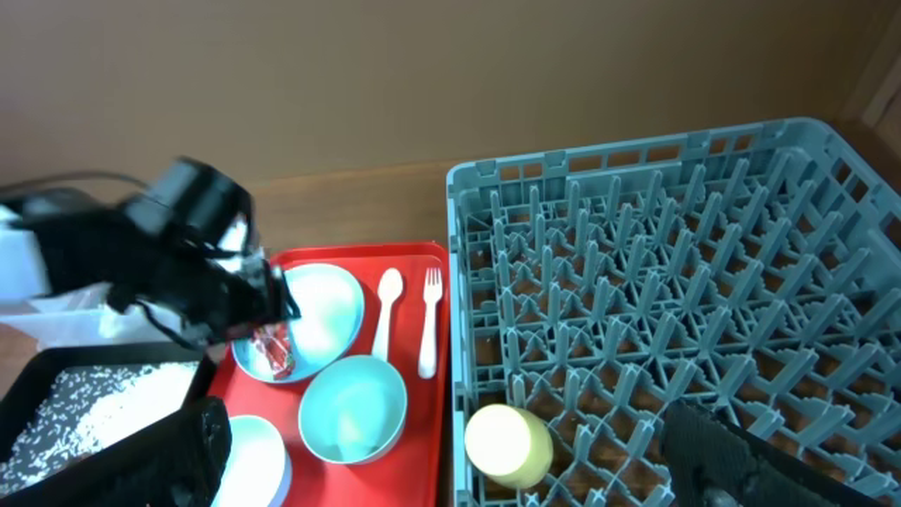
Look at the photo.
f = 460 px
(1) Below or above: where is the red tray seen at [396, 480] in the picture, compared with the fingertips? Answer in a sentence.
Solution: The red tray seen at [396, 480] appears below the fingertips in the picture.
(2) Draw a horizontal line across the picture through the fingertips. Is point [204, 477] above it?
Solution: No.
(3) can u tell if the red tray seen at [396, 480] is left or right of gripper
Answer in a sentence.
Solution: The red tray seen at [396, 480] is positioned to the gripper's left.
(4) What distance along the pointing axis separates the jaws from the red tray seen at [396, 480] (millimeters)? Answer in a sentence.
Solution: To be level with the red tray seen at [396, 480], the gripper must still advance 259 mm.
